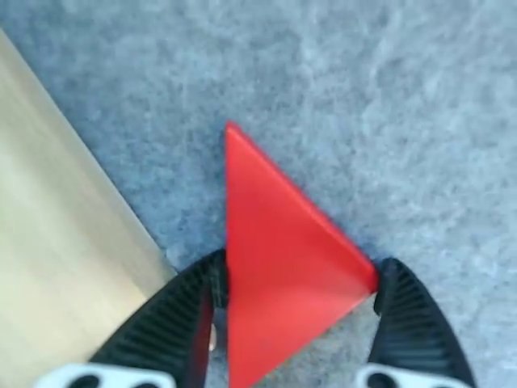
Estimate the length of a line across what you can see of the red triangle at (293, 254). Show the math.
True size: about 4.0 cm
Edges: (227, 255), (361, 253)
Size in the image = sqrt((361 - 227)^2 + (255 - 253)^2) = 134 px
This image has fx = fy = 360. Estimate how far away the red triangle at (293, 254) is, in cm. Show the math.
Distance = focal length * true size / size in the image = 360 * 4.0 / 134 = 10.7 cm
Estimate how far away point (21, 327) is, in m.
0.13
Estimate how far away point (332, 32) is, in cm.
9.4
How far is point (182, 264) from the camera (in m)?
0.12
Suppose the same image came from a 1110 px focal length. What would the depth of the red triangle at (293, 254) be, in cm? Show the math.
Distance = focal length * true size / size in the image = 1110 * 4.0 / 134 = 33.1 cm
